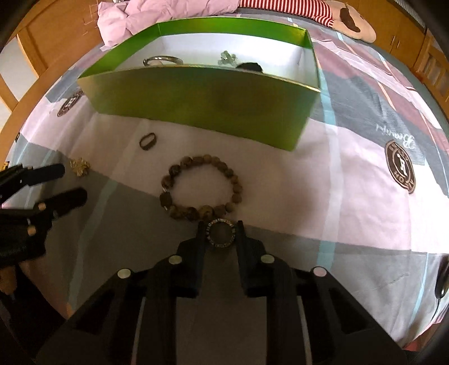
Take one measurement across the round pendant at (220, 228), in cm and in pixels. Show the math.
Actual span: about 2.2 cm
Opposite edges: (220, 218), (220, 248)
Span in the image = 248 - 218 = 30 px
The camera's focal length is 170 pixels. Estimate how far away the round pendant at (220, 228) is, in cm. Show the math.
Depth = focal length * actual span / span in the image = 170 * 2.2 / 30 = 12.5 cm
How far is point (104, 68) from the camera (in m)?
0.169
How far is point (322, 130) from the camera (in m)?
0.161
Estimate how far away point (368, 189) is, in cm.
13.1
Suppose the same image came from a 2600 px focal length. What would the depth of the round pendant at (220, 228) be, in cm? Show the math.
Depth = focal length * actual span / span in the image = 2600 * 2.2 / 30 = 190.7 cm
